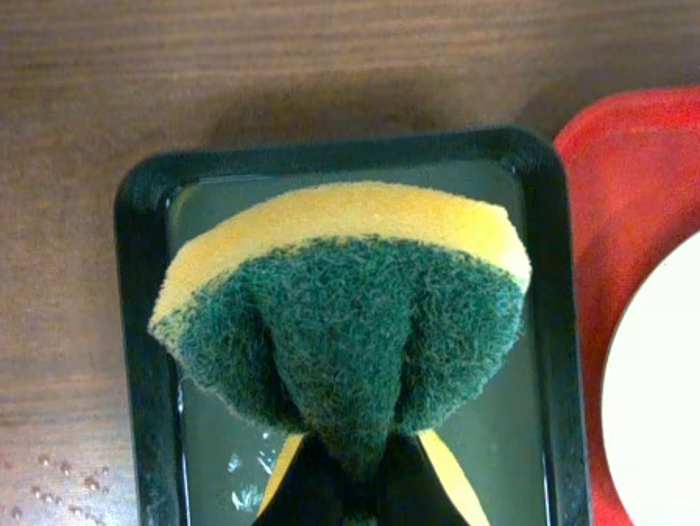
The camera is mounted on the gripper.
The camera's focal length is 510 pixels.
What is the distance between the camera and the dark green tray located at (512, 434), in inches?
9.6 inches
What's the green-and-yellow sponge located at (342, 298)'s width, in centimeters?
4.7 centimeters
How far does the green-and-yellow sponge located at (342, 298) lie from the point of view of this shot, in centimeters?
6.8 centimeters
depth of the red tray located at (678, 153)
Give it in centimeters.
24.6 centimeters
